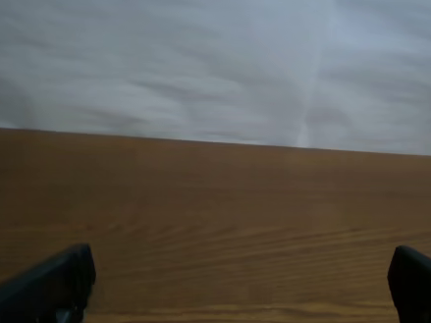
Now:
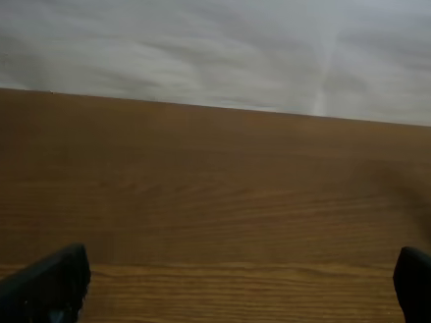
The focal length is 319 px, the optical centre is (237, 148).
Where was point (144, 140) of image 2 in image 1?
[132, 179]
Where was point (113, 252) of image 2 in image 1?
[98, 299]
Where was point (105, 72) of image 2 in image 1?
[94, 110]
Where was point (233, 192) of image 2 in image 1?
[218, 231]
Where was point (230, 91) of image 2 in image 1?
[216, 126]
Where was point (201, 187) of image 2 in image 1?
[187, 226]
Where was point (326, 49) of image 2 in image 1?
[307, 85]
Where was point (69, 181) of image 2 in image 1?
[55, 224]
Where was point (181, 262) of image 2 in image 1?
[165, 307]
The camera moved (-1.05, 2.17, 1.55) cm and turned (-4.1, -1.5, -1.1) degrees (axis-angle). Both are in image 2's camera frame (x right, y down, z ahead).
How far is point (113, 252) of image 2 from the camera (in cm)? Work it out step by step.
In image 1: (98, 299)
Lens distortion: small
Without the rotation = (98, 299) rotated by (4.1, 1.5, 1.1) degrees = (109, 268)
Disparity in y = 268 - 252 = 16 px
Pixels from centre = 268 - 148 = 120 px
Depth = (focal length × move down - pixels from centre × move ahead) / disparity = (319 × 2.17 - 120 × 1.55) / 16 = (692.23 - 186) / 16 = 506.23 / 16 = 31.6 cm
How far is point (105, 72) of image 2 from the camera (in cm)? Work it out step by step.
In image 1: (94, 110)
Lens distortion: small
Without the rotation = (94, 110) rotated by (4.1, 1.5, 1.1) degrees = (103, 85)
Disparity in y = 85 - 72 = 13 px
Pixels from centre = 85 - 148 = -63 px
Depth = (focal length × move down - pixels from centre × move ahead) / disparity = (319 × 2.17 - (-63) × 1.55) / 13 = (692.23 - (-97.65)) / 13 = 789.88 / 13 = 60.8 cm
